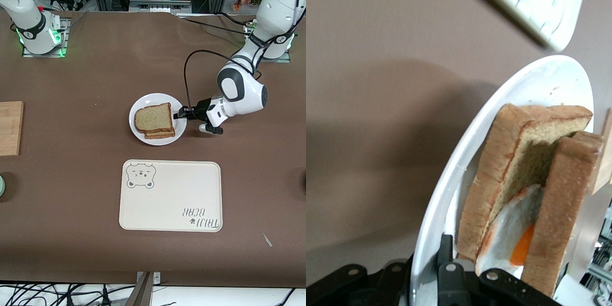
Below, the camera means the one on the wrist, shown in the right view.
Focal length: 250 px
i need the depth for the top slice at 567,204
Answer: 14.9 centimeters
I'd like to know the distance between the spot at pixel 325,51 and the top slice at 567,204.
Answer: 15.4 centimeters
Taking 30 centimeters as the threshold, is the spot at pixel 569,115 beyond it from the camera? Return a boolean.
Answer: false
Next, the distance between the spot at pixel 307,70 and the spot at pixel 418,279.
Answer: 10.7 centimeters
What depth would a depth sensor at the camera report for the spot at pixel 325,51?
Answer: 11.3 centimeters
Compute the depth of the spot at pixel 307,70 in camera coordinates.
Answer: 10.9 centimeters
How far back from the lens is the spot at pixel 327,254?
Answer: 13.8 centimeters
